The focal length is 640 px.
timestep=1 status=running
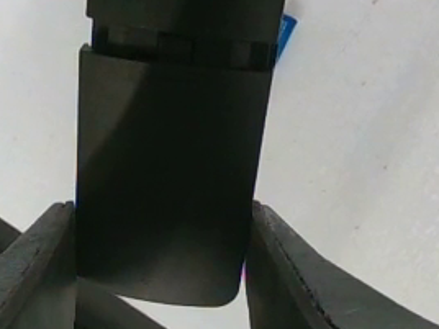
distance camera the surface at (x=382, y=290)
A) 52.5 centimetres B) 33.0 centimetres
B
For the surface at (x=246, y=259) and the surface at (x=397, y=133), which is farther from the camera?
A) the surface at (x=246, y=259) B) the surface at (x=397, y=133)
B
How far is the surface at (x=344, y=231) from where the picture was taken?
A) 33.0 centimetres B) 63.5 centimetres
A
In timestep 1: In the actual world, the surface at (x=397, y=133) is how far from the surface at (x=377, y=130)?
0.9 centimetres
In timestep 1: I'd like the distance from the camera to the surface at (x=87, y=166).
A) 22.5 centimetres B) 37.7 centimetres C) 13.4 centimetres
C
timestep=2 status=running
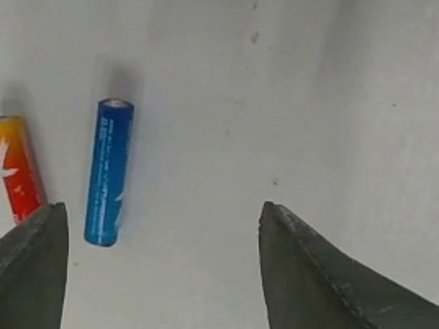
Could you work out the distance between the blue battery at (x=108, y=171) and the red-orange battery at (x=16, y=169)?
3.0 centimetres
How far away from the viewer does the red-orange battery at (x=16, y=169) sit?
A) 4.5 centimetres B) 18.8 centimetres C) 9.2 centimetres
B
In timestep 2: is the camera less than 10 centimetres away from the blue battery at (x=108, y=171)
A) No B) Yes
A
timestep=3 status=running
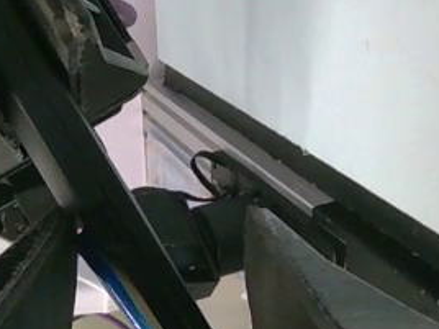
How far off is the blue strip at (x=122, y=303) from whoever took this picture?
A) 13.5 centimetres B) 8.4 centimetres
A
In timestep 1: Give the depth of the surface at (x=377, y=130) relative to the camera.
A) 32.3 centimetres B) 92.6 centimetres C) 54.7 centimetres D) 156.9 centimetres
A
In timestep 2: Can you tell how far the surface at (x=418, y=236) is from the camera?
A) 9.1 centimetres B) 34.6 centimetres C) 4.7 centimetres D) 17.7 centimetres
D
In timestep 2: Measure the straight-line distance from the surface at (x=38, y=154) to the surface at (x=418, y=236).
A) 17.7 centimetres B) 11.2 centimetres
B
